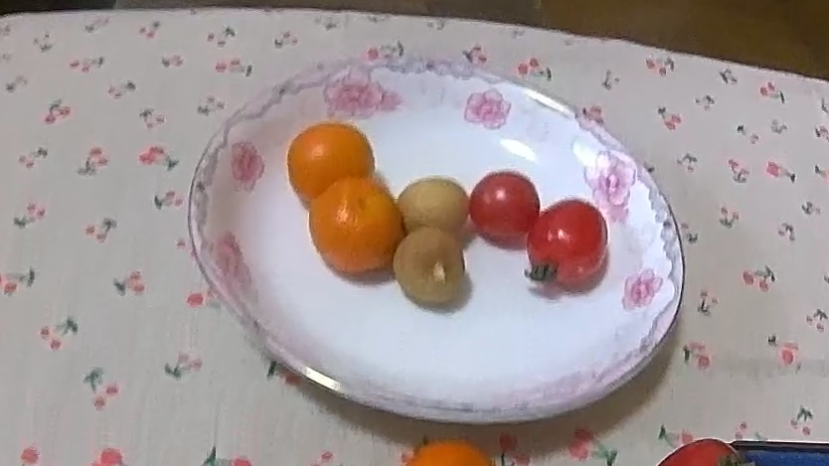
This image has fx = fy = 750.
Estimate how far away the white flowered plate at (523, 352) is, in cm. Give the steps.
Real span ≈ 18.2 cm
Edges: (202, 155), (669, 329)
Apparent span = sqrt((669 - 202)^2 + (329 - 155)^2) = 498 px
Depth = focal length * real span / apparent span = 750 * 18.2 / 498 = 27.4 cm
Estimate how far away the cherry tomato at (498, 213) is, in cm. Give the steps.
Real span ≈ 2.8 cm
Edges: (486, 236), (521, 175)
Apparent span = sqrt((521 - 486)^2 + (236 - 175)^2) = 70 px
Depth = focal length * real span / apparent span = 750 * 2.8 / 70 = 30.0 cm
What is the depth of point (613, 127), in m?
0.365
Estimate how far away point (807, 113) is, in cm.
39.6
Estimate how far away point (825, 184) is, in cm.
35.9
